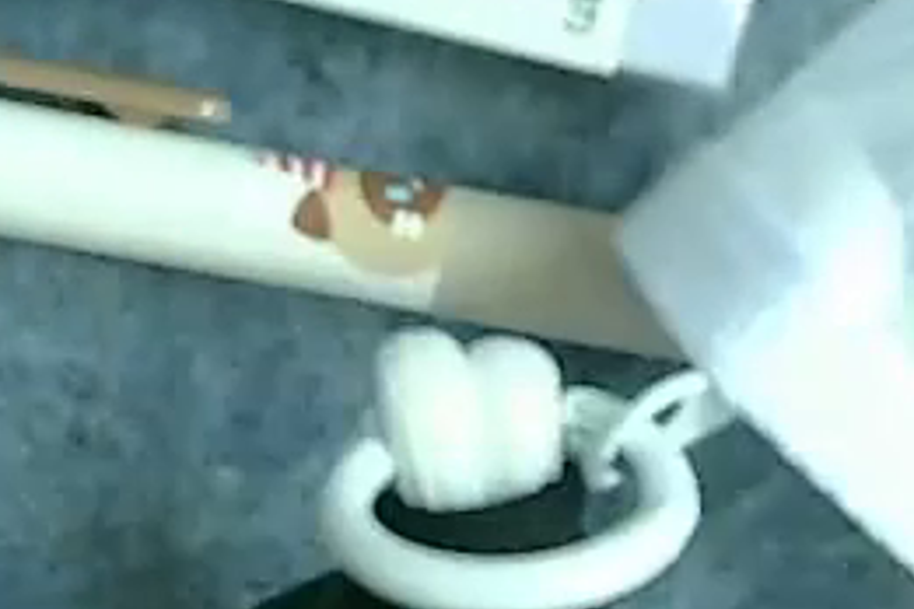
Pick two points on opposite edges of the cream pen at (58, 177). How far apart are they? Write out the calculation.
Actual size ~ 1.4 cm
Edge pixels: (46, 241), (78, 73)
Size in pixels = sqrt((78 - 46)**2 + (241 - 73)**2) = 171 px
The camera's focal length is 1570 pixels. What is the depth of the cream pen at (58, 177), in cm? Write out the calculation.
Depth = focal length * actual size / size in pixels = 1570 * 1.4 / 171 = 12.9 cm
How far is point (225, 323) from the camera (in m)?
0.137
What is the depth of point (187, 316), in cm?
13.7
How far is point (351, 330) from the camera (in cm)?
13.8
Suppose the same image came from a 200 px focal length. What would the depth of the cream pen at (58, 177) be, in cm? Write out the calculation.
Depth = focal length * actual size / size in pixels = 200 * 1.4 / 171 = 1.6 cm
